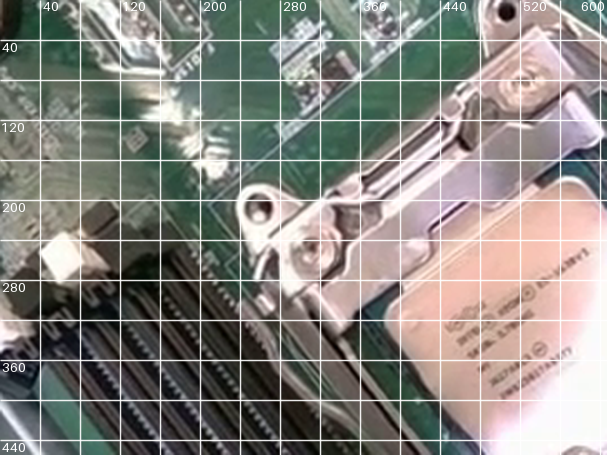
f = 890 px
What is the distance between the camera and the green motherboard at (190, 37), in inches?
About 6.6 inches.

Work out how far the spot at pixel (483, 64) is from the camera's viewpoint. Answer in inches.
The depth is 6.0 inches.

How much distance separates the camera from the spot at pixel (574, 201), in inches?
Around 5.7 inches.

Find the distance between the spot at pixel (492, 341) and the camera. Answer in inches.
Roughly 5.9 inches.

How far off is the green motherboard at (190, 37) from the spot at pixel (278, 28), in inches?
Straight line: 0.7 inches.

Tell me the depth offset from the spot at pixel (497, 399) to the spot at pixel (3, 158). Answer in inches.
My estimate is 1.1 inches.

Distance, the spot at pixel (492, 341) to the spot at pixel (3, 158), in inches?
4.0 inches

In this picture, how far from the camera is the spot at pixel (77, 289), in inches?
6.5 inches.

